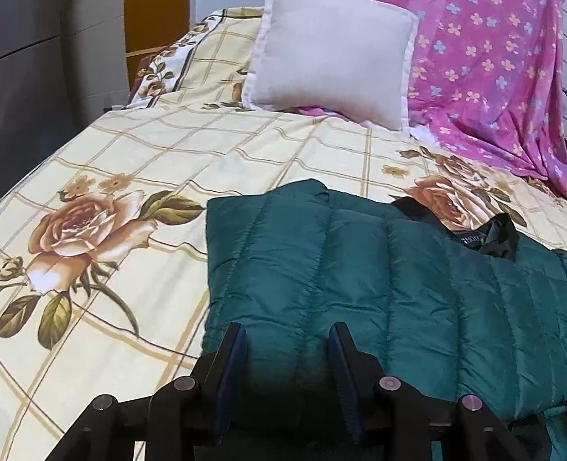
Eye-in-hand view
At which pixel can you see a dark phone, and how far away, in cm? not in frame
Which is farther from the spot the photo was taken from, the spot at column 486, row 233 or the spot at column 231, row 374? the spot at column 486, row 233
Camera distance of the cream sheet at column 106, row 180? 34.4 centimetres
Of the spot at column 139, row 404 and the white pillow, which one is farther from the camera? the white pillow
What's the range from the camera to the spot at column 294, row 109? 62.7 centimetres
